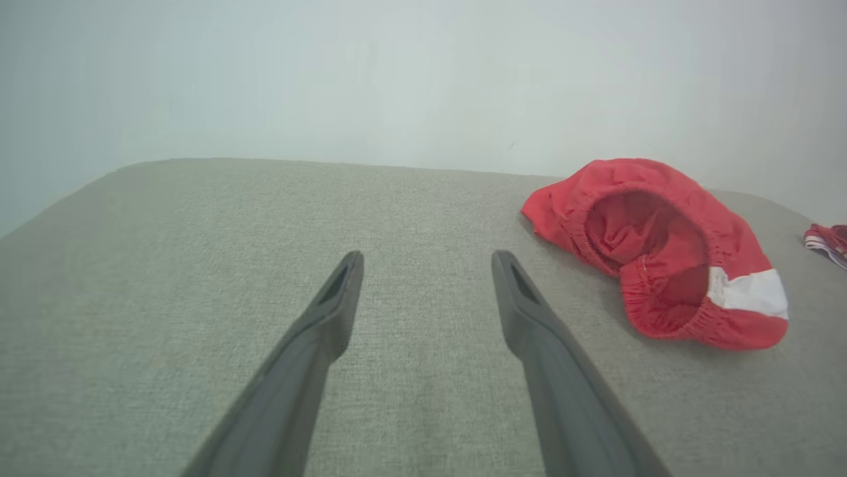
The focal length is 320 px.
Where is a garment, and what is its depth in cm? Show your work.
Position in the image: (661, 252)
Endpoints: (580, 170), (766, 348)
Size in the image = √((766 − 580)² + (348 − 170)²) = 257 px
Actual size ≈ 17.9 cm
Distance = focal length × actual size / size in the image = 320 × 17.9 / 257 = 22.3 cm
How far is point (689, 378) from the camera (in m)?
0.204
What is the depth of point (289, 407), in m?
0.062
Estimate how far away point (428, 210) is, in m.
0.329
